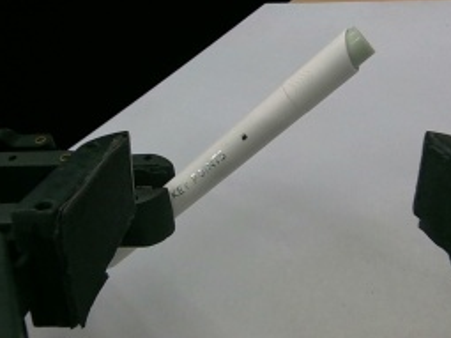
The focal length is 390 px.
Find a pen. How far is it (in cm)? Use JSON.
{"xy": [264, 114], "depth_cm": 12.4}
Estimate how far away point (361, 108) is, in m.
0.317
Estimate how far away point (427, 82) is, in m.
0.311
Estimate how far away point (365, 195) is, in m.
0.246
